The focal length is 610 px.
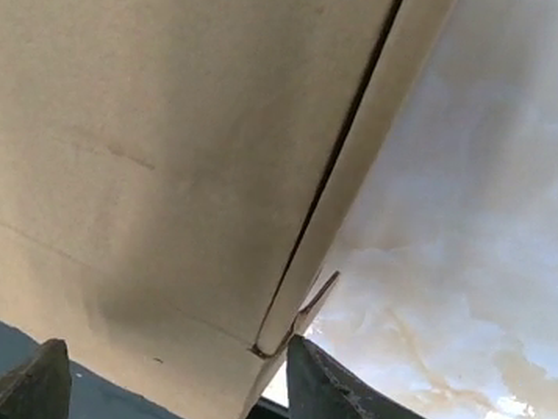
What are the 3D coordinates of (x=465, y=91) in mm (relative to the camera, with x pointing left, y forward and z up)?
(-41, 147, 26)

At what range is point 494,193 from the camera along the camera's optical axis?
154 mm

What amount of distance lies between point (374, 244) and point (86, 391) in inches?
5.34

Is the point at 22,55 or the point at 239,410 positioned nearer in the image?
the point at 22,55

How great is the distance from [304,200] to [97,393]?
16.4cm

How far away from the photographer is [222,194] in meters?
0.109

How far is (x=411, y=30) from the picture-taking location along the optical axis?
0.294ft

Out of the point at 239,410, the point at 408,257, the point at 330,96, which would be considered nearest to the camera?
the point at 330,96

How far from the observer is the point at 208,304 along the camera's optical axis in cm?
12.5

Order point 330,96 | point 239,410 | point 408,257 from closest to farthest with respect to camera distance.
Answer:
point 330,96
point 239,410
point 408,257

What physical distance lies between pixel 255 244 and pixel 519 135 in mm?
71

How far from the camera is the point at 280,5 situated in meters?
0.091

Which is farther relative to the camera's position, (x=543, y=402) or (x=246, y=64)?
(x=543, y=402)

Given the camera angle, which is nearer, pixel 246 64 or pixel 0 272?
pixel 246 64

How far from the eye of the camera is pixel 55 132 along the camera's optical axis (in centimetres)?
11.7

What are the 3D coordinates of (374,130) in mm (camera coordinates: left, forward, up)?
(-14, 98, 12)

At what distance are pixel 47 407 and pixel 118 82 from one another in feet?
0.211

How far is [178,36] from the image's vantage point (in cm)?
9.9

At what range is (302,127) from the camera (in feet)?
0.324

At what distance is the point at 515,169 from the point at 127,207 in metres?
0.089

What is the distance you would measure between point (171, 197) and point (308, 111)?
0.033m

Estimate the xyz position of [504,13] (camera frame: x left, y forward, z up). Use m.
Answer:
(-0.046, 0.139, 0.040)

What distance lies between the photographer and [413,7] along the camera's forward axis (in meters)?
0.088
